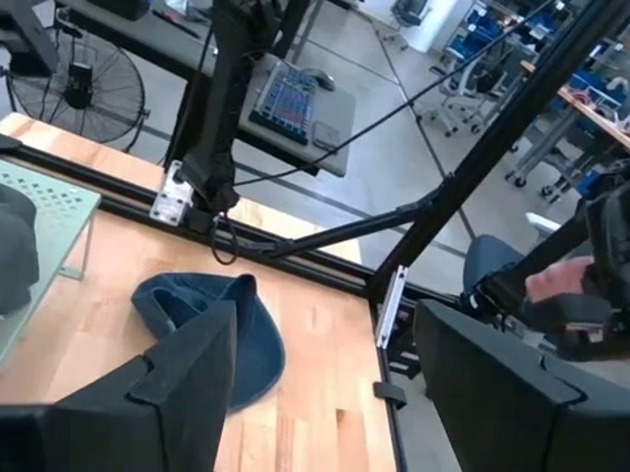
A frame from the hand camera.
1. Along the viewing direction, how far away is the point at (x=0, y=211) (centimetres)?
Close to 31.9 cm.
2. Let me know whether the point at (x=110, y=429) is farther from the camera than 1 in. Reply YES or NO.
YES
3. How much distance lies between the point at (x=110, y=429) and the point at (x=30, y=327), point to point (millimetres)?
Best guess: 572 mm.
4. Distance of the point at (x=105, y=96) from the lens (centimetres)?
It's about 188.6 cm away.
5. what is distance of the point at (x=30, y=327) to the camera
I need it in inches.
Estimated at 19.7 in.
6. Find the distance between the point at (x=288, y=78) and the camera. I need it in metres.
Looks like 1.306 m.
